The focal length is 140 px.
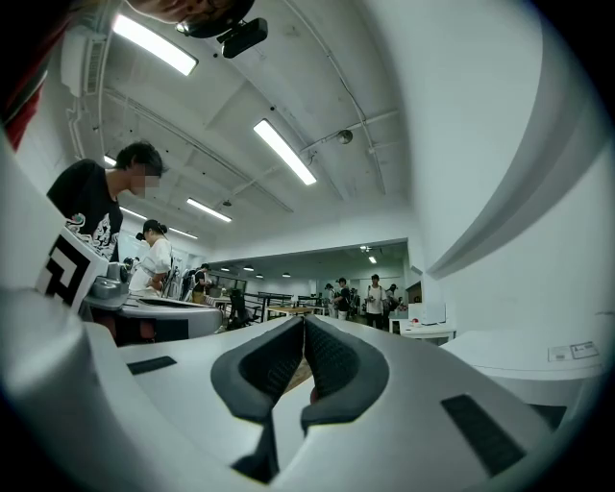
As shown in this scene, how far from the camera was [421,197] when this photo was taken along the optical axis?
4.889 feet

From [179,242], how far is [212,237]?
1.47 m

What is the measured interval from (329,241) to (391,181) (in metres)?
1.67

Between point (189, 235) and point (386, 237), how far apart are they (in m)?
6.82

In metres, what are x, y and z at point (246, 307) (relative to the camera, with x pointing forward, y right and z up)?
(3.042, -1.363, -1.478)

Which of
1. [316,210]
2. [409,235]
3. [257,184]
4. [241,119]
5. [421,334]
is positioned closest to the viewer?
[421,334]

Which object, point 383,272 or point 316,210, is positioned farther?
point 383,272

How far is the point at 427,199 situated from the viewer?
4.179ft

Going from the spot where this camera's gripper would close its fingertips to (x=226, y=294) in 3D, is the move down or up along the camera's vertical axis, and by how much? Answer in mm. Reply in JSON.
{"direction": "down", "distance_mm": 1563}

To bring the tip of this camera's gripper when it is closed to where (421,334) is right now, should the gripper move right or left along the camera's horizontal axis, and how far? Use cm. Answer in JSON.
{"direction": "right", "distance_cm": 112.0}

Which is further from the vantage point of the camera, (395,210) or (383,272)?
(383,272)

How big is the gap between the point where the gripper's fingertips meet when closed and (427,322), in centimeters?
205.4

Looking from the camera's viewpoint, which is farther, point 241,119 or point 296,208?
point 296,208

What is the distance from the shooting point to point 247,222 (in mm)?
5109

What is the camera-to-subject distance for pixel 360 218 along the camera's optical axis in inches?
109.54

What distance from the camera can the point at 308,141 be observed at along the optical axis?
5.999 feet

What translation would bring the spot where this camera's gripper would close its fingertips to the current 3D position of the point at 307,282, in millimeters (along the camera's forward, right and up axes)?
(4825, 36, -1316)

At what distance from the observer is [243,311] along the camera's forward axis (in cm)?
290.9

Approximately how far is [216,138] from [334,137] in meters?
1.97

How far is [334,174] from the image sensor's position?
2443mm

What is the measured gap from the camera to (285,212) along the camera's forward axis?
13.423ft

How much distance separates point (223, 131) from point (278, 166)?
43.59 inches

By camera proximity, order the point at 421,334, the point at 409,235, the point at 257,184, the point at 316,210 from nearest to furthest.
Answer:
1. the point at 421,334
2. the point at 409,235
3. the point at 257,184
4. the point at 316,210

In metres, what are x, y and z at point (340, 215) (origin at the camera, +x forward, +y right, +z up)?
(3.071, 0.744, 0.599)

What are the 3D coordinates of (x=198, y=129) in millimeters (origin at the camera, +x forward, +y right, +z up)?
(1720, -1791, 1902)

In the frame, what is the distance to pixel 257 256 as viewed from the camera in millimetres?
4219

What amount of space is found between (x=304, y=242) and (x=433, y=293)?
8.838 ft
